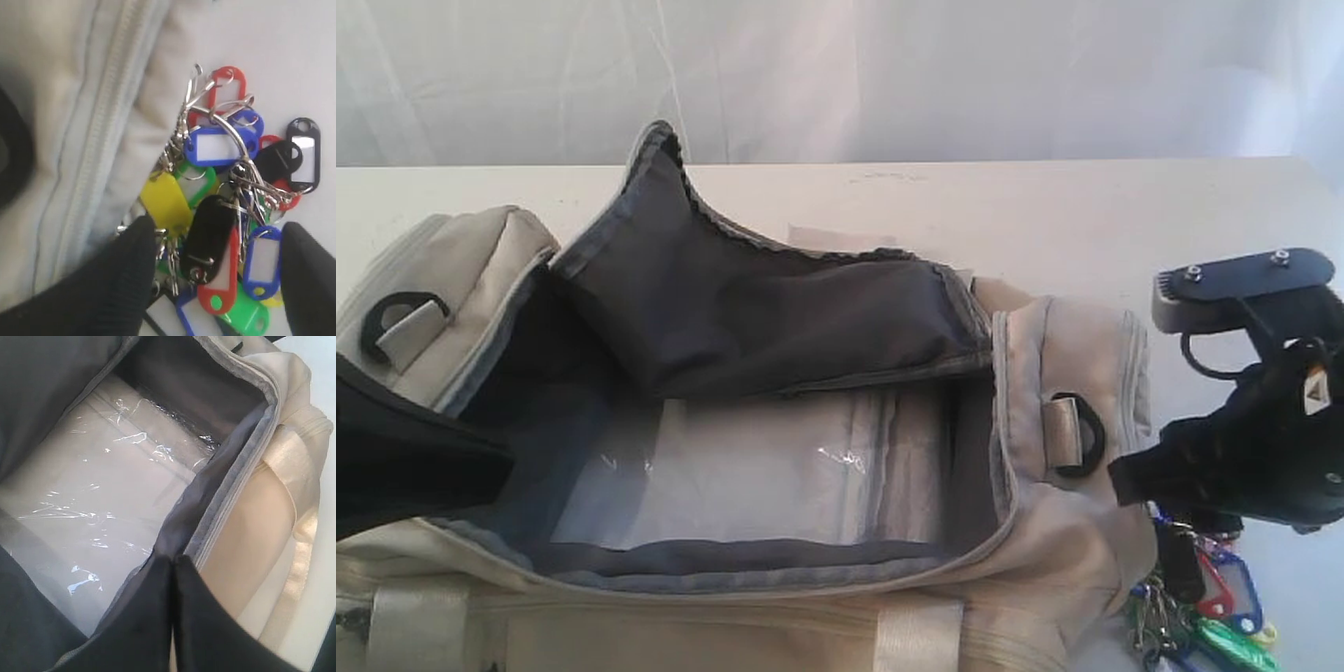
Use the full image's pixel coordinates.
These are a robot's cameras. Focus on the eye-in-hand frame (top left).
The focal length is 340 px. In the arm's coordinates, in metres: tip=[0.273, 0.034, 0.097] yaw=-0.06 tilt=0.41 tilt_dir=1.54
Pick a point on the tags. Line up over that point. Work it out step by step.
Tags: at (212, 148)
Where the gripper would land: (217, 219)
Offset right in the image ≈ -0.003 m
Offset up in the image ≈ 0.039 m
Image right, in the arm's axes = (cos(yaw), sin(yaw)) = (cos(-0.06), sin(-0.06)) = (0.998, -0.060)
Image up, in the arm's axes = (-sin(yaw), cos(yaw)) = (0.060, 0.998)
Move = offset right · image right + offset up · image up = -0.003 · (0.998, -0.060) + 0.039 · (0.060, 0.998) = (-0.001, 0.039) m
New position = tip + move = (0.273, 0.034) + (-0.001, 0.039) = (0.272, 0.073) m
Distance to move = √((-0.001)² + 0.039²) = 0.039 m
Lined up to begin with (within 0.02 m)? 0.039 ≥ 0.02, so no
